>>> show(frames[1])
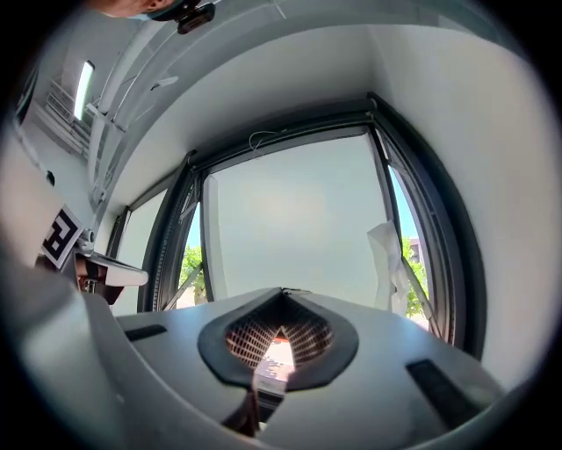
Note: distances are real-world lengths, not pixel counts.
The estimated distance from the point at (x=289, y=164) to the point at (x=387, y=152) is 357 millimeters.
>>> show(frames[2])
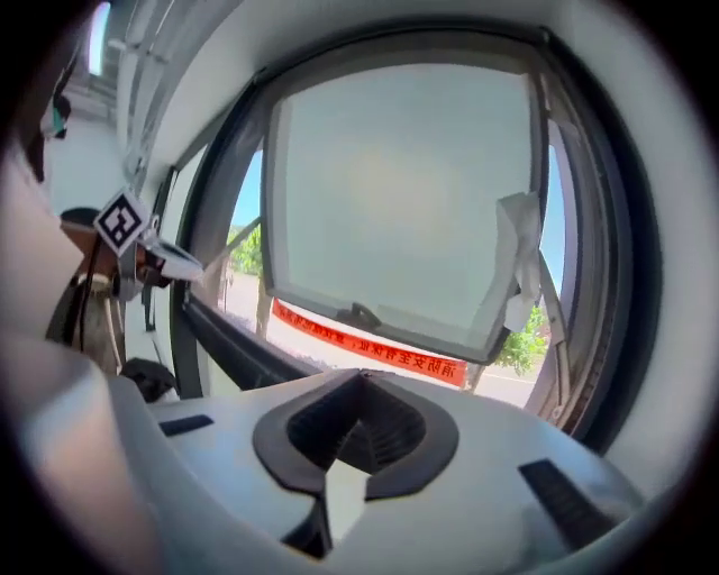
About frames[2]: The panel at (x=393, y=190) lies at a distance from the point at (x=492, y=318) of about 397 millimeters.
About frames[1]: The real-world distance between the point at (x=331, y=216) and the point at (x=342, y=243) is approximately 100 millimeters.
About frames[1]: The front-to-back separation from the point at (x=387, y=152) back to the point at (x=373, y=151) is 62 millimeters.
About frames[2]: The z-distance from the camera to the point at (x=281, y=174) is 495 millimeters.
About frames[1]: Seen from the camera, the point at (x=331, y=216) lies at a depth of 443 millimeters.
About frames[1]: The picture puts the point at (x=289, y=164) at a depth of 507 millimeters.
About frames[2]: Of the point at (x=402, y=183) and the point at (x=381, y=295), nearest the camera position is the point at (x=402, y=183).
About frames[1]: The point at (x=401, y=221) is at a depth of 321 millimeters.
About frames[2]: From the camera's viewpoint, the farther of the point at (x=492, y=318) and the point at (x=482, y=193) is the point at (x=492, y=318).
